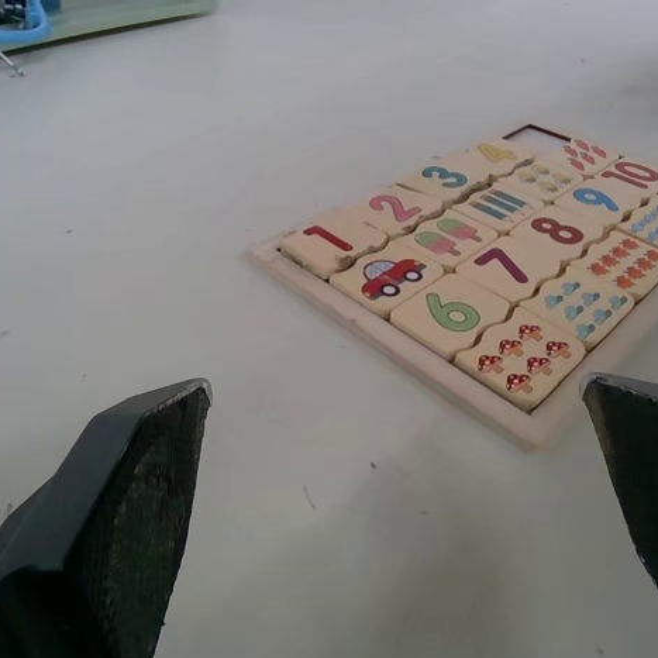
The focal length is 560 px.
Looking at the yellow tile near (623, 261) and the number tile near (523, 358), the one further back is the yellow tile.
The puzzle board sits 20.5cm from the camera.
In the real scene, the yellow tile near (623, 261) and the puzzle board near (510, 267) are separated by 4.5cm, point to point.
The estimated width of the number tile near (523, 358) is 2.7cm.
